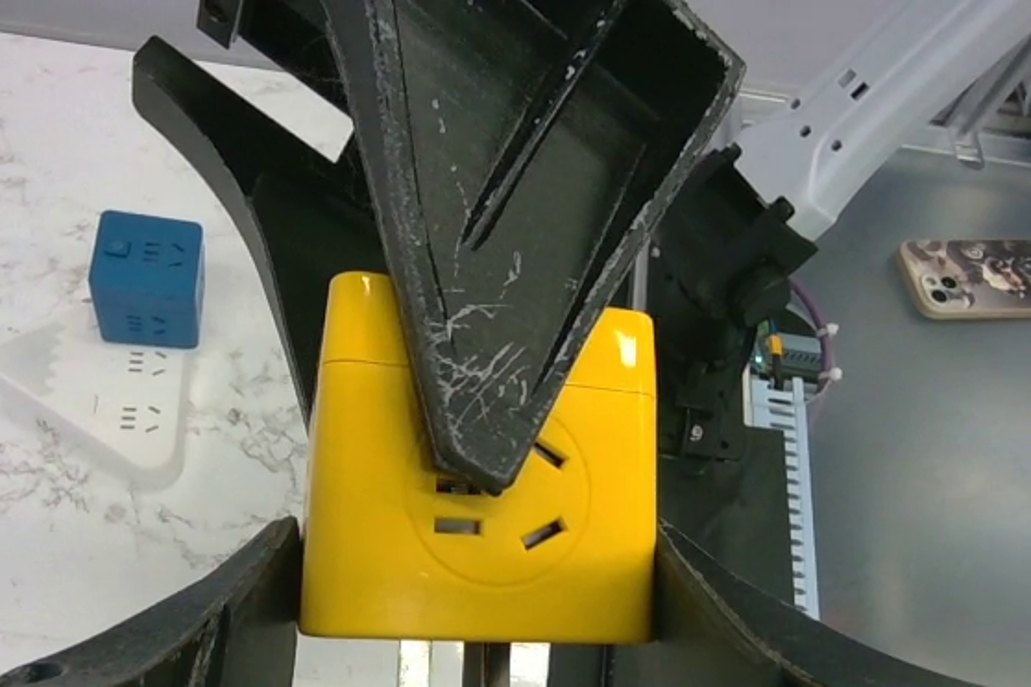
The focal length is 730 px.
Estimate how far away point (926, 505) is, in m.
0.489
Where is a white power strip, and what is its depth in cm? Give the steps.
Pixel: (117, 397)
Opposite edges: (27, 333), (184, 431)
Size in pixels = √((184 - 27)² + (431 - 333)²) = 185 px
Actual size ≈ 11.5 cm
Depth = focal length × actual size / size in pixels = 730 × 11.5 / 185 = 45.4 cm
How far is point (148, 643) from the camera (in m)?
0.085
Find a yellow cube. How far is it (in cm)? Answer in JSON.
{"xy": [418, 554], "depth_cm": 11.2}
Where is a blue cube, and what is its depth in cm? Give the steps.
Pixel: (146, 277)
Opposite edges: (140, 345), (153, 216)
Size in pixels = √((153 - 140)² + (345 - 216)²) = 130 px
Actual size ≈ 8.1 cm
Depth = focal length × actual size / size in pixels = 730 × 8.1 / 130 = 45.5 cm
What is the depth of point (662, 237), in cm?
44.3
